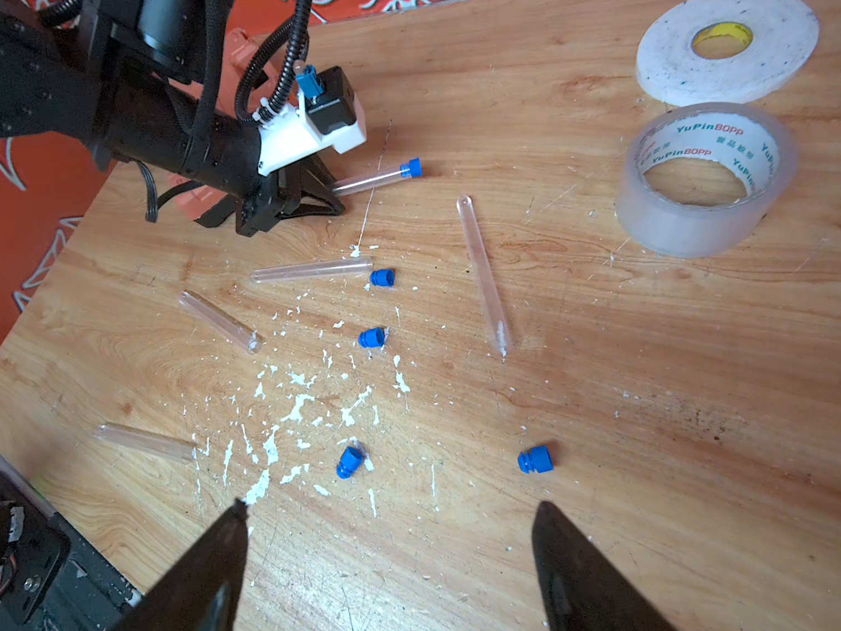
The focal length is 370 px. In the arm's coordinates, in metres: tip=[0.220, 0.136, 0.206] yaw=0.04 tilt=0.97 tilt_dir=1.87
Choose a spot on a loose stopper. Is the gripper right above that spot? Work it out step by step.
Loose stopper: at (535, 461)
Where the gripper would land: (491, 517)
Gap right in the image ≈ 0.034 m
Gap up in the image ≈ 0.032 m
Image right, in the arm's axes = (cos(yaw), sin(yaw)) = (cos(0.04), sin(0.04)) = (0.999, 0.040)
Image up, in the arm's axes = (-sin(yaw), cos(yaw)) = (-0.040, 0.999)
Move = gap right × image right + gap up × image up = 0.034 × (0.999, 0.040) + 0.032 × (-0.040, 0.999) = (0.033, 0.033) m
Target = tip + move = (0.220, 0.136) + (0.033, 0.033) = (0.253, 0.169) m
Length of the move = √(0.033² + 0.033²) = 0.047 m
Lined up (within 0.02 m)? 0.047 ≥ 0.02, so no
